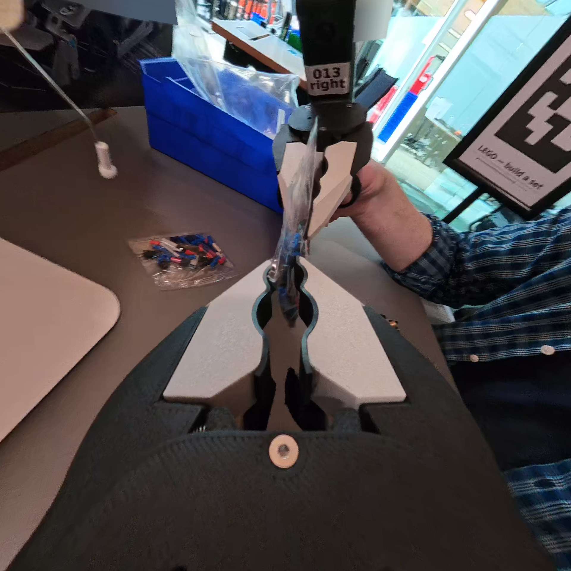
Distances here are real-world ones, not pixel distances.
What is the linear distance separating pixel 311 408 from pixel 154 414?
189 millimetres

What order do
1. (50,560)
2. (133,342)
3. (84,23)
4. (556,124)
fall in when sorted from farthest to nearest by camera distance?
(556,124), (84,23), (133,342), (50,560)

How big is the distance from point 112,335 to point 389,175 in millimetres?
359

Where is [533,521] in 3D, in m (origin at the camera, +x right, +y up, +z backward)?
(0.237, -0.226, -0.229)

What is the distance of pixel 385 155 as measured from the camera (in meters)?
3.91

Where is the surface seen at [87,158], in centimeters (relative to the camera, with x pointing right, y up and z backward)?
(-24.6, 15.7, -29.8)

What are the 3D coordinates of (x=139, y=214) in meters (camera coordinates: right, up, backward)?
(-0.170, 0.083, -0.280)

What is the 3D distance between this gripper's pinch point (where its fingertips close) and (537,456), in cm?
33.3

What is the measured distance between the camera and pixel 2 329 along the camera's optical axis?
0.540ft

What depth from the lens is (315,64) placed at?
20.6cm

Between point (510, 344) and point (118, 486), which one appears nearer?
point (118, 486)

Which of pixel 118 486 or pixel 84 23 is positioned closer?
pixel 118 486

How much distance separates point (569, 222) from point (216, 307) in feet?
1.47

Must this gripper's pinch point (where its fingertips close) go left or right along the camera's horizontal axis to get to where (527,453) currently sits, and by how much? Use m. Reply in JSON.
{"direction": "right", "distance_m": 0.254}

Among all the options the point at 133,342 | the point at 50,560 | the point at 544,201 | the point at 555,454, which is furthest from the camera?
the point at 544,201

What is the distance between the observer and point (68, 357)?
0.17 meters

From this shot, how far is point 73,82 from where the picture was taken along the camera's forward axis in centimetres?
32.5

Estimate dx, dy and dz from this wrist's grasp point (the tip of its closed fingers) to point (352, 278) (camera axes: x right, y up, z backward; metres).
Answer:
(0.109, -0.004, -0.236)

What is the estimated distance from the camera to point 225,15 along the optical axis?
4.45 meters

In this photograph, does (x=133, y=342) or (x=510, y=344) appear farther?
(x=510, y=344)

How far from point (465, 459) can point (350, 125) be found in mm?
245

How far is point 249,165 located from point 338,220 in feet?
0.71

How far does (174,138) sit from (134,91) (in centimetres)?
15.7

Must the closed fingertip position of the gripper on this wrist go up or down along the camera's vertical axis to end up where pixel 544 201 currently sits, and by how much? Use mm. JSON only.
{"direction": "up", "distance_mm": 175}

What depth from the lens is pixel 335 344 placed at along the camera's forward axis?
0.08 metres

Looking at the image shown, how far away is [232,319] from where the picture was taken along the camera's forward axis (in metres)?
0.09

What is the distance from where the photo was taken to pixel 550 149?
0.51m
